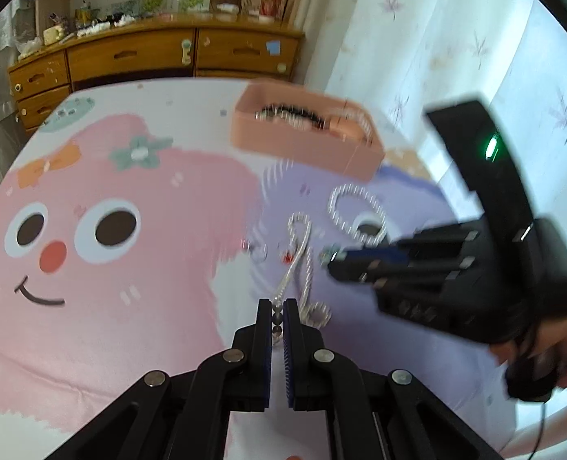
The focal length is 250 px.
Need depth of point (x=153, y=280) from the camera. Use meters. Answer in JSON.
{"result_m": 0.169}
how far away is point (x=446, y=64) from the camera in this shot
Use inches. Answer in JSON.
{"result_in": 10.9}
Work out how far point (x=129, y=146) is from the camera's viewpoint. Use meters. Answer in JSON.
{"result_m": 0.248}
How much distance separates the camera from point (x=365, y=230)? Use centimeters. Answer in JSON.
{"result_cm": 25.0}
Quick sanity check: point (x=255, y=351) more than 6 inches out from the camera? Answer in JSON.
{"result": false}
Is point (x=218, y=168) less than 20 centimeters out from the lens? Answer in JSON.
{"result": false}
